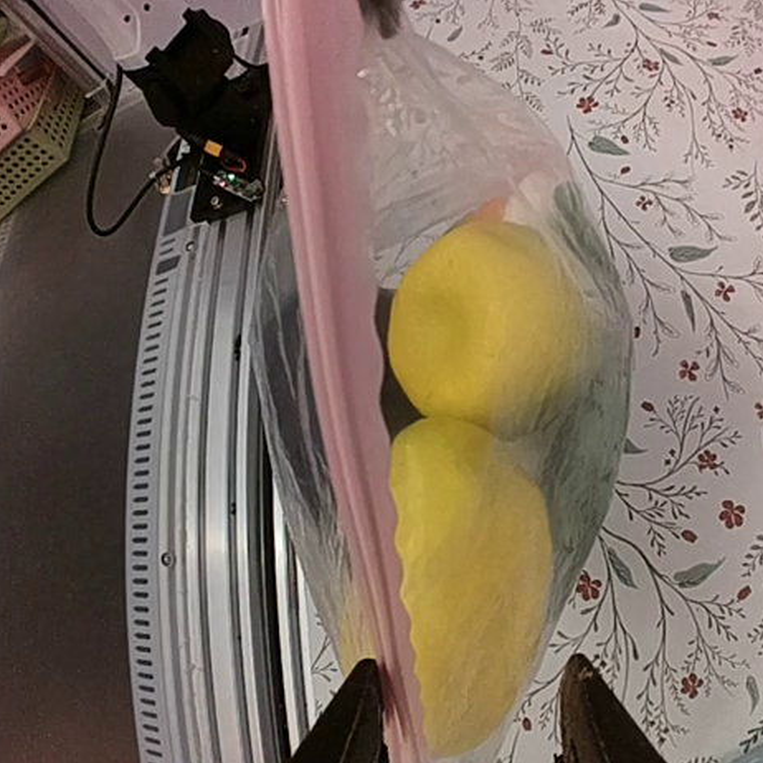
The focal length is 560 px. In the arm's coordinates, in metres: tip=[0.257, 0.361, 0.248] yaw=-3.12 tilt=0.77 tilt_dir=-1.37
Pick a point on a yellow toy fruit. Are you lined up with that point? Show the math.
Yellow toy fruit: pixel (473, 542)
Where the gripper would land if lowered straight down: (506, 643)
Gap right in the image ≈ -0.006 m
Gap up in the image ≈ 0.028 m
Image right, in the arm's axes = (cos(yaw), sin(yaw)) = (cos(-3.12), sin(-3.12)) = (-1.000, -0.022)
Image up, in the arm's axes = (-sin(yaw), cos(yaw)) = (0.022, -1.000)
Move = gap right · image right + gap up · image up = -0.006 · (-1.000, -0.022) + 0.028 · (0.022, -1.000) = (0.007, -0.028) m
New position = tip + move = (0.257, 0.361) + (0.007, -0.028) = (0.264, 0.333) m
Distance to move = √(0.007² + (-0.028)²) = 0.029 m
Lined up (within 0.02 m)? 0.029 ≥ 0.02, so no
